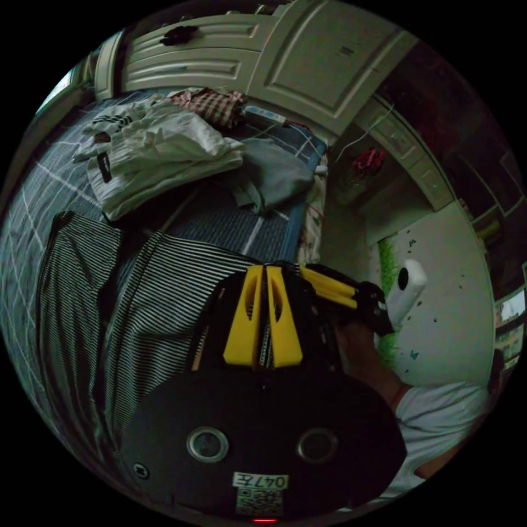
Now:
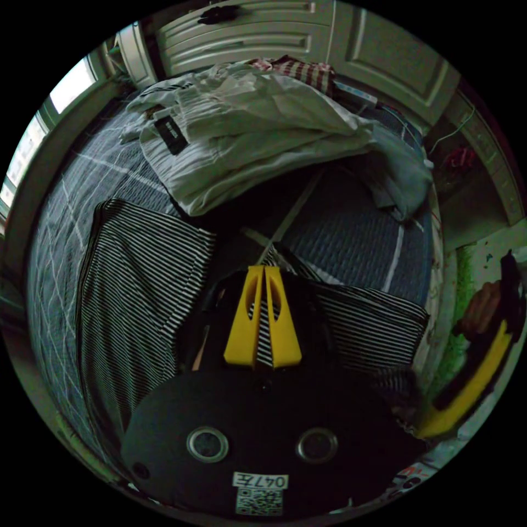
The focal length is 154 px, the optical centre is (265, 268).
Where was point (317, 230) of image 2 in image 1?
[186, 225]
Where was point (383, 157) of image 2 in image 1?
[256, 168]
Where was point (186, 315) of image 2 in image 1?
[106, 282]
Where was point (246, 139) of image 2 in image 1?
[142, 173]
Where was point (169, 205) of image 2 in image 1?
[101, 216]
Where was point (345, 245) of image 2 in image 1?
[205, 233]
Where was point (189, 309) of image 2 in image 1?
[108, 278]
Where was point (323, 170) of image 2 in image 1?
[201, 185]
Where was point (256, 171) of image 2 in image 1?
[146, 192]
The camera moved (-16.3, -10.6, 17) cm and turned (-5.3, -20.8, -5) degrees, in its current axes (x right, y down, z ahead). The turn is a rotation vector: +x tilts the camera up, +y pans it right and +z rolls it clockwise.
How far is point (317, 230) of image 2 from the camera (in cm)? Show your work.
In image 1: (186, 225)
Lens distortion: too large to triangulate
Depth ≈ 29.0 cm
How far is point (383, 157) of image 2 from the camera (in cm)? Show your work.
In image 1: (256, 168)
Lens distortion: too large to triangulate
Depth ≈ 30.4 cm
